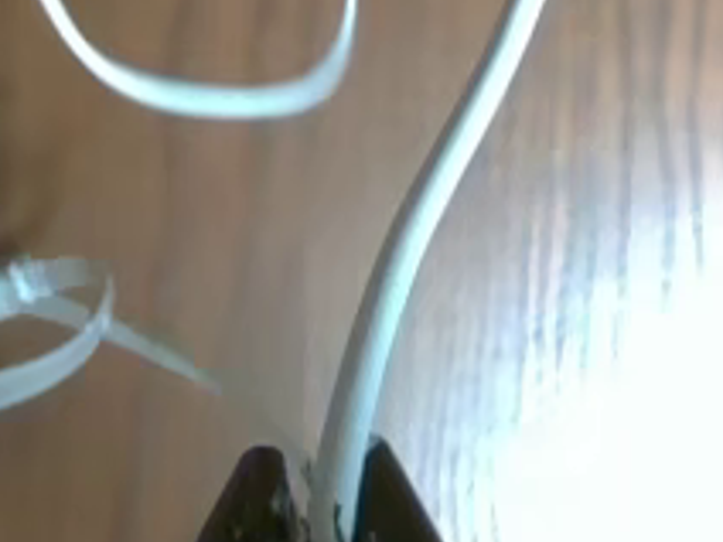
<question>Depth to the surface at 496,458, please. Answer in centimeters. A rough figure will do.</question>
<answer>38 cm</answer>
<question>Depth to the surface at 192,305, please. Answer in centimeters. A rough figure will do.</question>
<answer>35 cm</answer>
<question>Depth to the surface at 407,465, please. Answer in centimeters. A rough figure will do.</question>
<answer>37 cm</answer>
<question>Depth to the surface at 322,383, please. Answer in centimeters. A rough figure will do.</question>
<answer>36 cm</answer>
<question>Depth to the surface at 636,492, please. Answer in centimeters. A rough figure will do.</question>
<answer>38 cm</answer>
<question>Depth to the surface at 574,1, please. Answer in centimeters. A rough figure will do.</question>
<answer>35 cm</answer>
<question>What is the distance between the surface at 322,383 and the surface at 407,465, measured point to point (centimeters)? A rough figure will do.</question>
<answer>4 cm</answer>
<question>Tell me the distance between the surface at 496,458 and the surface at 359,56. Answer in centimeters. A rough figure will do.</question>
<answer>14 cm</answer>
